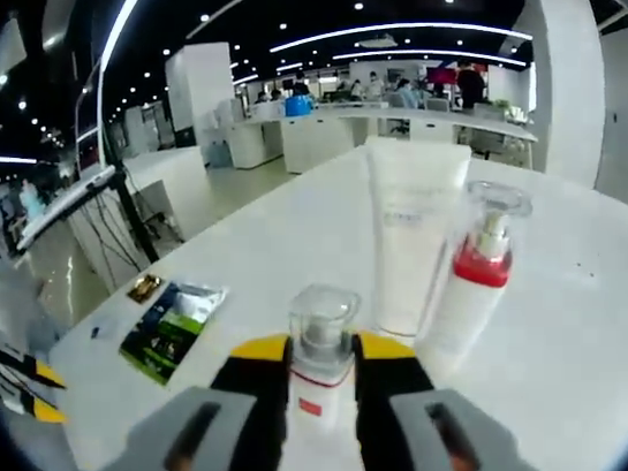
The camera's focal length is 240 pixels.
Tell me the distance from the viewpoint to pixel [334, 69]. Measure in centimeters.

approx. 481.8 cm

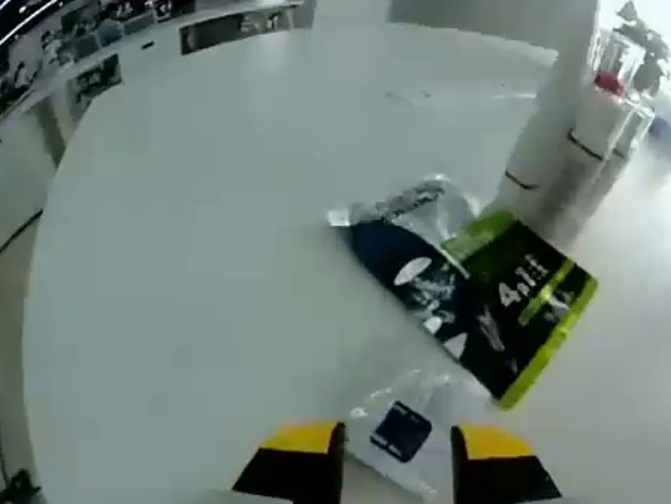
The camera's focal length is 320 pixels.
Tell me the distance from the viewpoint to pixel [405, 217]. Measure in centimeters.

approx. 20.4 cm

